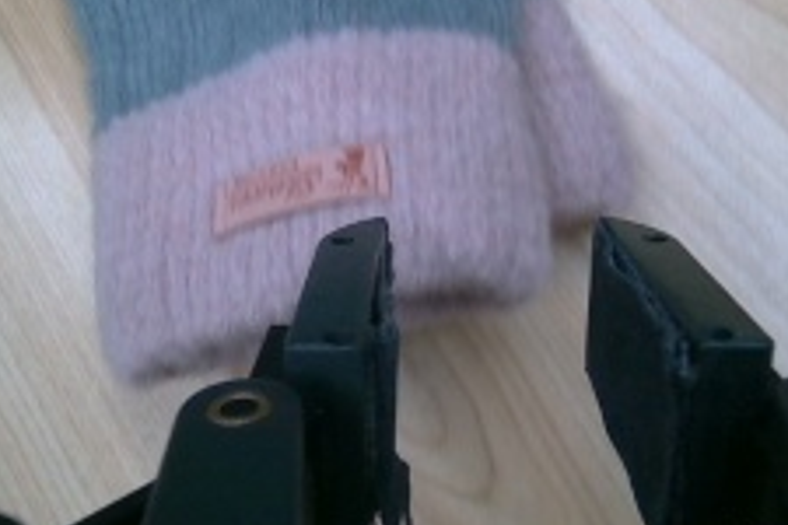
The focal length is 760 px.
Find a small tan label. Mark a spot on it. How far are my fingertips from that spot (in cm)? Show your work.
Where the fingertips would meet: at (486, 271), depth ≈ 11.2 cm
Small tan label: at (327, 176), depth ≈ 14.2 cm
Forward = object depth − fingertip depth = 14.2 − 11.2 = 3.0 cm
Right of the fingertips ≈ -2.7 cm
Down from the fingertips ≈ -1.6 cm
Distance = √(forward² + right² + down²) = √(3.0² + (-2.7)² + (-1.6)²) = 4.3 cm
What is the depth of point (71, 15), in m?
0.18
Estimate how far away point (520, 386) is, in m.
0.15
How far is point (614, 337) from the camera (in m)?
0.09
